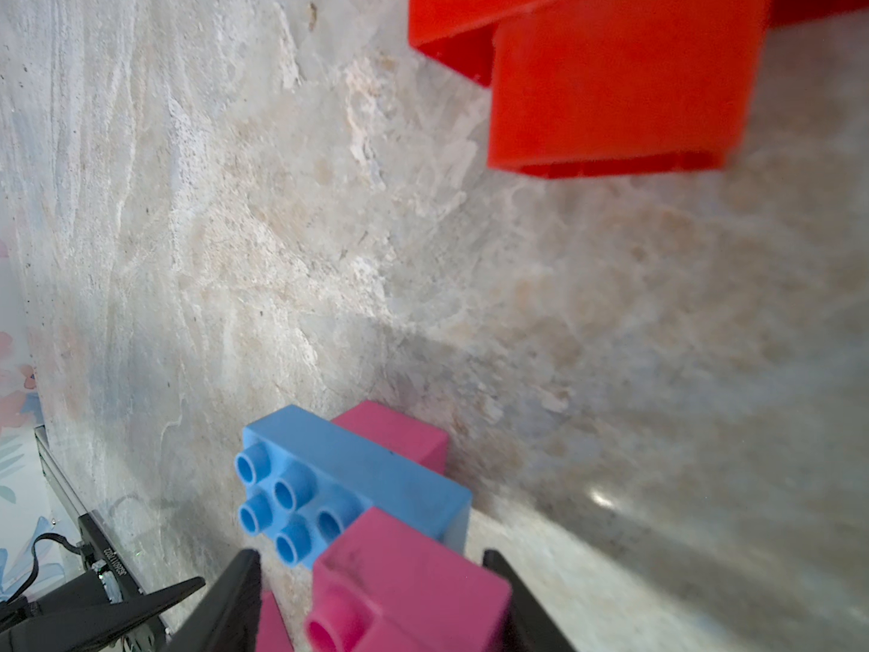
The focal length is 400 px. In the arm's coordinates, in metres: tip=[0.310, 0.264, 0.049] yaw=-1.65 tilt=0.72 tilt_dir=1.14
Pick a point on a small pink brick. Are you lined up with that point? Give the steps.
Small pink brick: pixel (415, 439)
Where the gripper would land, going straight down: (455, 498)
Gap right in the picture ≈ -0.009 m
Gap up in the picture ≈ 0.018 m
Picture right, in the arm's axes = (cos(yaw), sin(yaw)) = (cos(-1.65), sin(-1.65)) = (-0.079, -0.997)
Picture up, in the arm's axes = (-sin(yaw), cos(yaw)) = (0.997, -0.079)
Move = gap right × picture right + gap up × picture up = -0.009 × (-0.079, -0.997) + 0.018 × (0.997, -0.079) = (0.019, 0.008) m
New position = tip + move = (0.310, 0.264) + (0.019, 0.008) = (0.329, 0.272) m
Distance to move = √(0.019² + 0.008²) = 0.021 m
Lined up (within 0.02 m)? 0.021 ≥ 0.02, so no
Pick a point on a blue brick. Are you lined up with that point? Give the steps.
Blue brick: pixel (315, 474)
Where the gripper would land, going straight down: (455, 498)
Gap right in the picture ≈ -0.019 m
Gap up in the picture ≈ 0.017 m
Picture right, in the arm's axes = (cos(yaw), sin(yaw)) = (cos(-1.65), sin(-1.65)) = (-0.079, -0.997)
Picture up, in the arm's axes = (-sin(yaw), cos(yaw)) = (0.997, -0.079)
Move = gap right × picture right + gap up × picture up = -0.019 × (-0.079, -0.997) + 0.017 × (0.997, -0.079) = (0.018, 0.018) m
New position = tip + move = (0.310, 0.264) + (0.018, 0.018) = (0.328, 0.282) m
Distance to move = √(0.018² + 0.018²) = 0.025 m
Lined up (within 0.02 m)? 0.025 ≥ 0.02, so no
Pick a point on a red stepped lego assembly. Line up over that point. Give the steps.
Red stepped lego assembly: pixel (619, 66)
Where the gripper would land, going straight down: (455, 498)
Gap right in the picture ≈ 0.037 m
Gap up in the picture ≈ 0.091 m
Picture right, in the arm's axes = (cos(yaw), sin(yaw)) = (cos(-1.65), sin(-1.65)) = (-0.079, -0.997)
Picture up, in the arm's axes = (-sin(yaw), cos(yaw)) = (0.997, -0.079)
Move = gap right × picture right + gap up × picture up = 0.037 × (-0.079, -0.997) + 0.091 × (0.997, -0.079) = (0.088, -0.044) m
New position = tip + move = (0.310, 0.264) + (0.088, -0.044) = (0.398, 0.220) m
Distance to move = √(0.088² + (-0.044)²) = 0.098 m
Lined up already (within 0.02 m)? 0.098 ≥ 0.02, so no
